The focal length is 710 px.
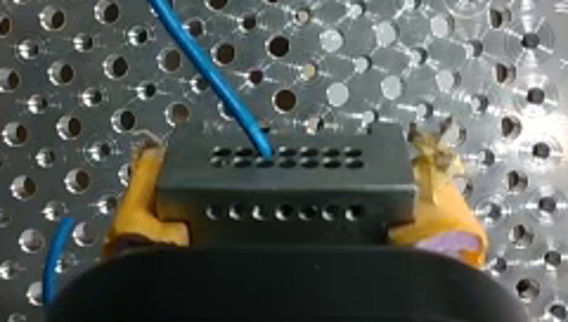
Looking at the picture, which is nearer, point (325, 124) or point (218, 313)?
point (218, 313)

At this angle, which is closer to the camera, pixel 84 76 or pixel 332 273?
pixel 332 273

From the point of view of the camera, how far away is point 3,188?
0.279 metres

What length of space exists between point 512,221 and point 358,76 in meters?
0.083

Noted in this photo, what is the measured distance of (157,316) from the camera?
0.266ft

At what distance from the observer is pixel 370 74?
27.4 cm

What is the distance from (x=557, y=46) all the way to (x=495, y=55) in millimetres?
24

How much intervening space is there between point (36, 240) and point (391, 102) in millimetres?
150

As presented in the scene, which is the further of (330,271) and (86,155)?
(86,155)

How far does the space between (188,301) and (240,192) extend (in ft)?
0.121

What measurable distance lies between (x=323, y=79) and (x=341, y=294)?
196 mm

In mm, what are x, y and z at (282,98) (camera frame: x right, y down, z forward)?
(0, -25, 278)

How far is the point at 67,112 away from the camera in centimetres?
27.0

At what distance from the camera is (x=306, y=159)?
124mm

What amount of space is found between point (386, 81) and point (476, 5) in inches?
1.74

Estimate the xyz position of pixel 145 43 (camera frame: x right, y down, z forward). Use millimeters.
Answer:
(-52, -44, 267)

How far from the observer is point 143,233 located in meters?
0.117

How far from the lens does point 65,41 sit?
266 mm

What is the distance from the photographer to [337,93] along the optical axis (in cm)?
27.4

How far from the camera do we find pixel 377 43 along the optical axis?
0.272 metres

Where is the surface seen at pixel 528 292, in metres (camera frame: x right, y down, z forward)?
(0.097, 0.052, 0.285)
